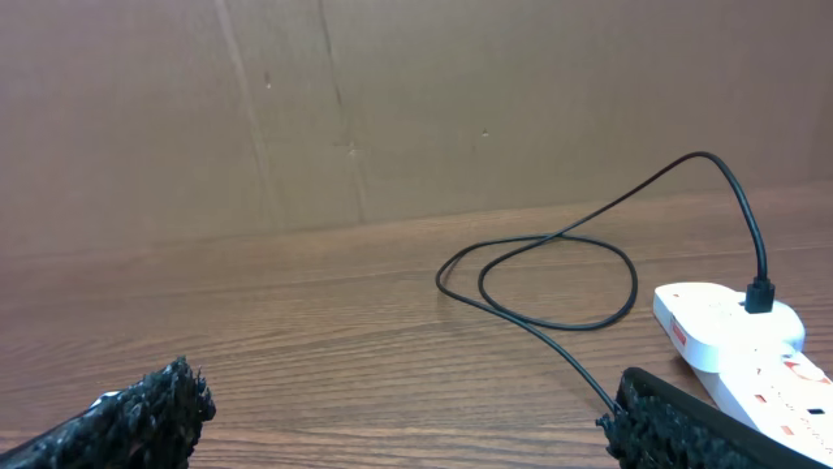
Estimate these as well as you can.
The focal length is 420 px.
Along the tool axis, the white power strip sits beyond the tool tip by 13 cm.
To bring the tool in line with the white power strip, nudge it right.
